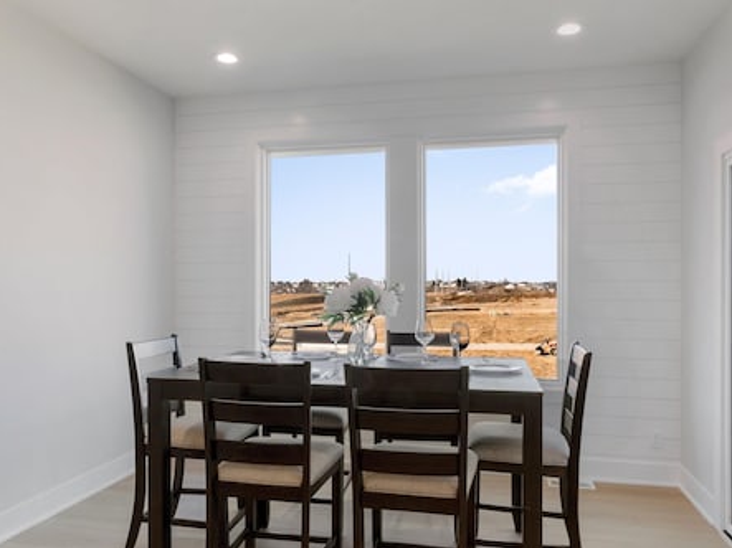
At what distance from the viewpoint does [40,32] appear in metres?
3.32

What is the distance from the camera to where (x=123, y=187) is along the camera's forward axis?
407cm

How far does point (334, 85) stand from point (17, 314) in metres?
2.63

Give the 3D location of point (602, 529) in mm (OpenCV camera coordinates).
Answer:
(1303, 1408, 3206)

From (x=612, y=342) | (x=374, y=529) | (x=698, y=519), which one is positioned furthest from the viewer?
(x=612, y=342)

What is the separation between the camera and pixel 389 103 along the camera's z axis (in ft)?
14.2

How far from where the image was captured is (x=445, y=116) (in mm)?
4255

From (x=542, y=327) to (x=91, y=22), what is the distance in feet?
11.6

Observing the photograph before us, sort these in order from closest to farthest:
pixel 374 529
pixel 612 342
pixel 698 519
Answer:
1. pixel 374 529
2. pixel 698 519
3. pixel 612 342

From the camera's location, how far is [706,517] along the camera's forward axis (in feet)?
10.9

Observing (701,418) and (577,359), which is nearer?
(577,359)

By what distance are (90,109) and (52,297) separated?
1.25 m

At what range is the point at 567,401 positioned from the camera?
2834mm

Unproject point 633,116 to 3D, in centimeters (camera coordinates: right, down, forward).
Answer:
(183, -108, 397)

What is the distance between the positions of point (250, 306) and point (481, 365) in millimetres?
2250

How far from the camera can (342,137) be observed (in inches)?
174

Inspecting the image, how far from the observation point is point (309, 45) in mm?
3672

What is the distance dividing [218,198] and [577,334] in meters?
2.90

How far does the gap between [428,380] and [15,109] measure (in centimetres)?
272

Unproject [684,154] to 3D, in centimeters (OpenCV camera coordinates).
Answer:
(211, -79, 384)

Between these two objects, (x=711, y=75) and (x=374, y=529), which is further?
(x=711, y=75)

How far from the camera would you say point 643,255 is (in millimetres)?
3971

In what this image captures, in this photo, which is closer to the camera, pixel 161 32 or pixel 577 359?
pixel 577 359
